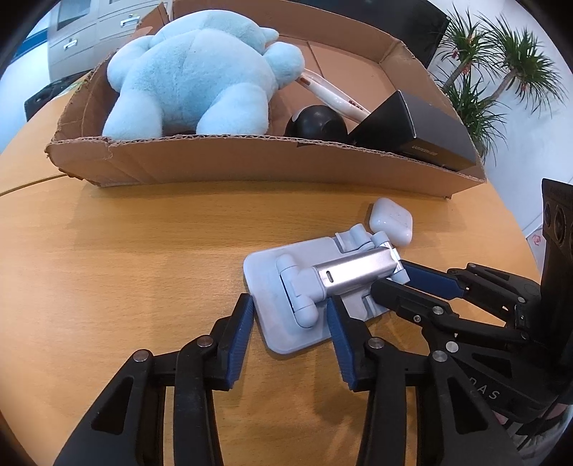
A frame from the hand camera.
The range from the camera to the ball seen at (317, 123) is 6.1 inches.
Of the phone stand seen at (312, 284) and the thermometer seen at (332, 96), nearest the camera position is the phone stand.
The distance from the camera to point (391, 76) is 11.9 inches.
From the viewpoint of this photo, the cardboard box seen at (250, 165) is 5.6 inches away.
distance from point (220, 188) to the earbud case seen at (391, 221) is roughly 5.6 inches
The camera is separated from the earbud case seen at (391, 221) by 6.7 inches.
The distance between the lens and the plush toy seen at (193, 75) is 4.0 inches.
